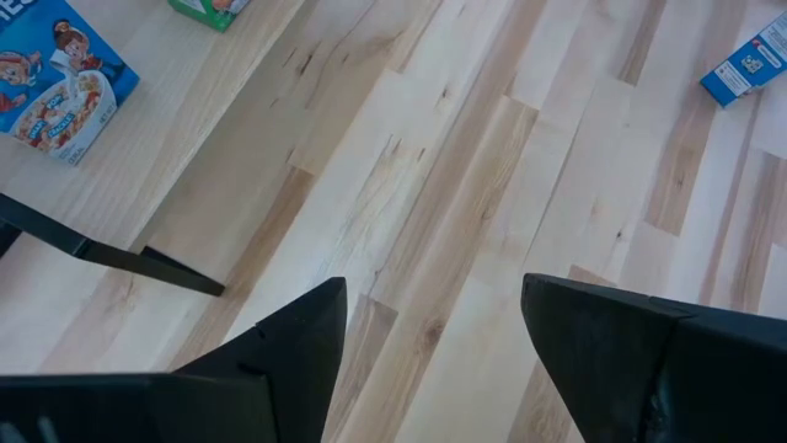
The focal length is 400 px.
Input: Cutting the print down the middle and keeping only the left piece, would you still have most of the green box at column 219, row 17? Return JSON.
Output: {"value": "yes"}
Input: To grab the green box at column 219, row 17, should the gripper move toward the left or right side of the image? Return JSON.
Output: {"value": "left"}
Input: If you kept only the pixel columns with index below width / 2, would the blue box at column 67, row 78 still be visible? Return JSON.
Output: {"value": "yes"}
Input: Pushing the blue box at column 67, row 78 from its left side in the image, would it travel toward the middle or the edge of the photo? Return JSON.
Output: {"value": "the middle"}
